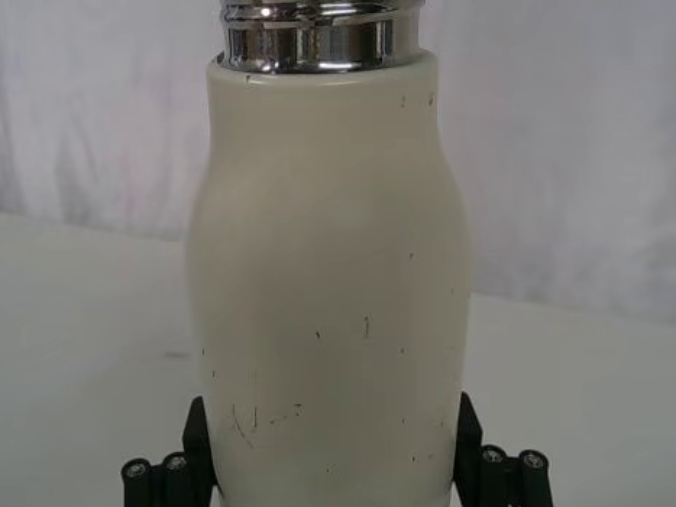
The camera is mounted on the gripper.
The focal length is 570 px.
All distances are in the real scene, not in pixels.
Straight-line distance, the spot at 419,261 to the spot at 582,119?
401 mm
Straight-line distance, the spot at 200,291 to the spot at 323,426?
41 mm
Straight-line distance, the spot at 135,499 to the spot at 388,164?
105 mm
